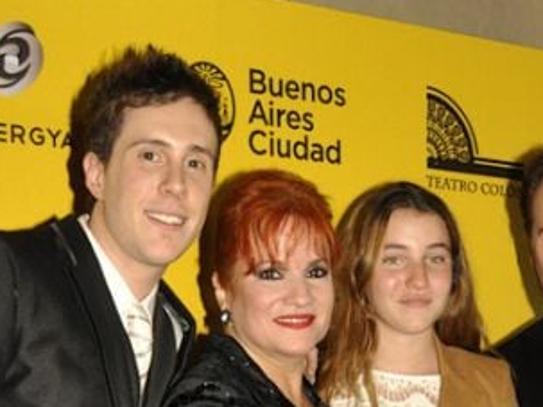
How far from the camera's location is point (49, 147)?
125 inches

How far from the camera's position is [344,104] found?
3669mm

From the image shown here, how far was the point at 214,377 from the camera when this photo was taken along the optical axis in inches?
97.9

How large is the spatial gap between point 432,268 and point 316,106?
835mm

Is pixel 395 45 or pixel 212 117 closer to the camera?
pixel 212 117

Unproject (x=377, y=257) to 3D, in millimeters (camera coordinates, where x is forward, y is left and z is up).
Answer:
(2940, -250, -127)

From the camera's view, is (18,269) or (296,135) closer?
(18,269)

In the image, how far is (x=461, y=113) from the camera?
392 centimetres

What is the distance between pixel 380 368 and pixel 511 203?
1.26 meters

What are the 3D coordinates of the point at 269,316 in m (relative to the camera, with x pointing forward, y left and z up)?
(2.57, 0.00, -0.23)

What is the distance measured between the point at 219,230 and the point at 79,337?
44cm

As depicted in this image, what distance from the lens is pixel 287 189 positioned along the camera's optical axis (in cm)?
265

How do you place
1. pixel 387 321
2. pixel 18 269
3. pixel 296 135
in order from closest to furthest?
pixel 18 269
pixel 387 321
pixel 296 135

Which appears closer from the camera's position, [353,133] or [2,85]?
[2,85]

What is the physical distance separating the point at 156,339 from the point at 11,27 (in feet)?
3.16

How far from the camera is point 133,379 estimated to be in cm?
245

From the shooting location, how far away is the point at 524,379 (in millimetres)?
3263

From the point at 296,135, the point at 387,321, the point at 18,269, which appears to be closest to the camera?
the point at 18,269

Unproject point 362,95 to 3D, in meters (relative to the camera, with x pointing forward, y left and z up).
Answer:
(3.71, -0.27, 0.32)

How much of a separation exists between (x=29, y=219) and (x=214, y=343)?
0.80 m

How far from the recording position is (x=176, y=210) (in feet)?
8.22

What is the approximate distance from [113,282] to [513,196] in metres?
1.91

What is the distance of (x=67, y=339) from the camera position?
2340 millimetres
